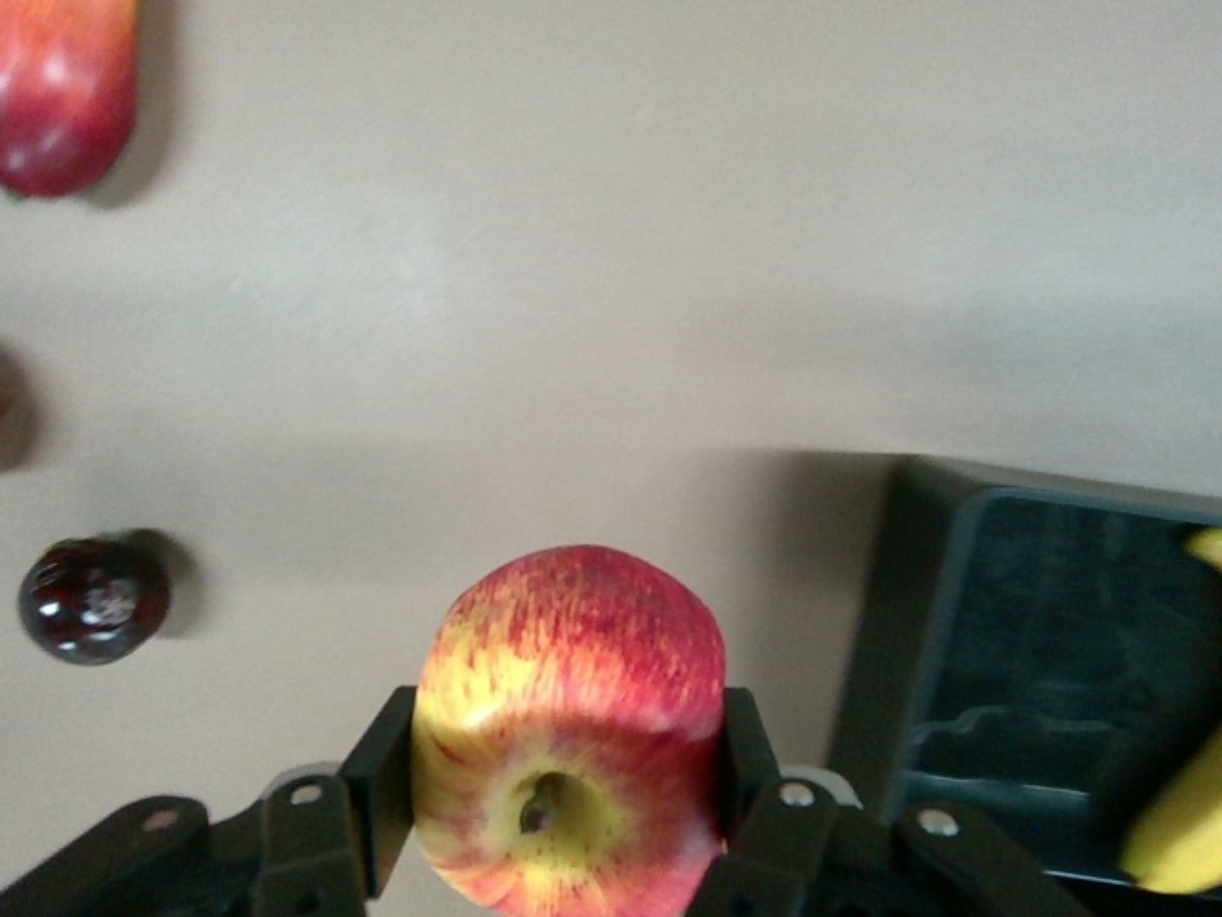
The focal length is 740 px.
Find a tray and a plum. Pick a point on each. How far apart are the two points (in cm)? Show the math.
Tray: pixel (1011, 631), depth: about 37.6 cm
Plum: pixel (90, 598), depth: about 34.2 cm
Difference in the image plane: about 44.8 cm
Depth difference = 37.6 - 34.2 = 3.4 cm
Distance = sqrt(difference in the image plane^2 + depth difference^2) = sqrt(44.8^2 + 3.4^2) = 44.9 cm
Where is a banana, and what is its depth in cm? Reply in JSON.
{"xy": [1169, 845], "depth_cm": 36.9}
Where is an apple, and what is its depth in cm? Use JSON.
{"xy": [569, 698], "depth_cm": 13.3}
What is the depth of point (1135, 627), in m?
0.373
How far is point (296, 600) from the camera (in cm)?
38.9
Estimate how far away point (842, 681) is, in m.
0.389
